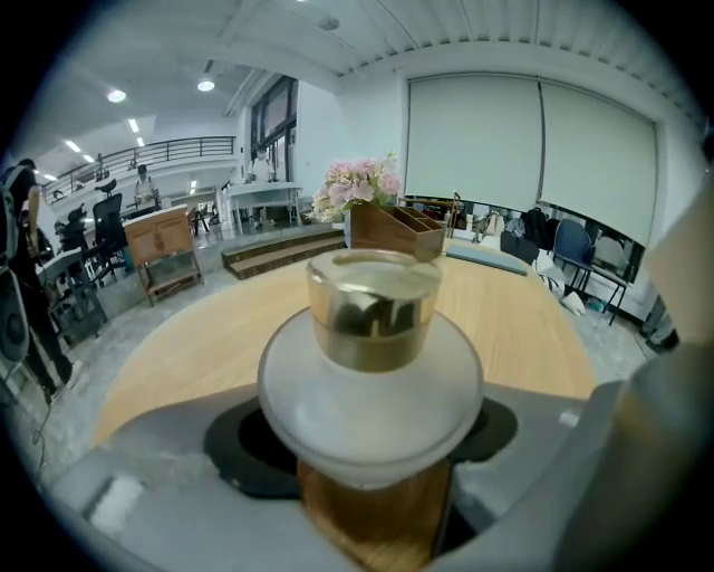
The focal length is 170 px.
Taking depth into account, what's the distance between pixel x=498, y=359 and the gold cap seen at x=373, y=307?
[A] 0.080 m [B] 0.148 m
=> B
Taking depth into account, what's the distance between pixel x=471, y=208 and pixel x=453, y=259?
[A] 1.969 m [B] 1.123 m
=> A
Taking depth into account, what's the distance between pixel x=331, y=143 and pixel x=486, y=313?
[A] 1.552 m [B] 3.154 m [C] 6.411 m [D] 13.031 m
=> B
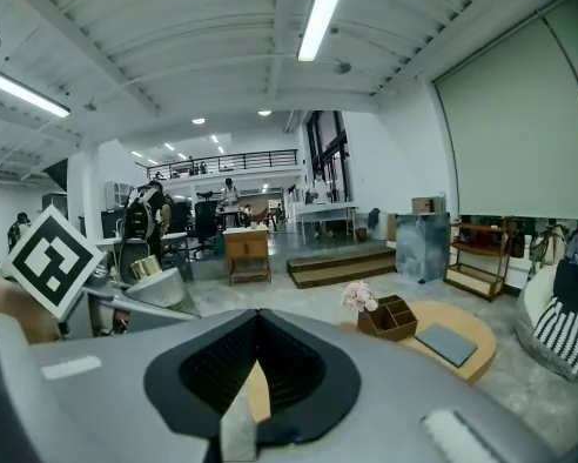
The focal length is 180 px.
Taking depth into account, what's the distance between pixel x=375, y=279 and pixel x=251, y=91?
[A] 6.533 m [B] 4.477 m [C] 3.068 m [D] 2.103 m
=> C
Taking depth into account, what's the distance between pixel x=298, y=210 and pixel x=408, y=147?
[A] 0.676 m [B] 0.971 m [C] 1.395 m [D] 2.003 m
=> D
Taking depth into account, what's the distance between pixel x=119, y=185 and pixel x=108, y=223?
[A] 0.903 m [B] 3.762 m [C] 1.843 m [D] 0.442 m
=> C
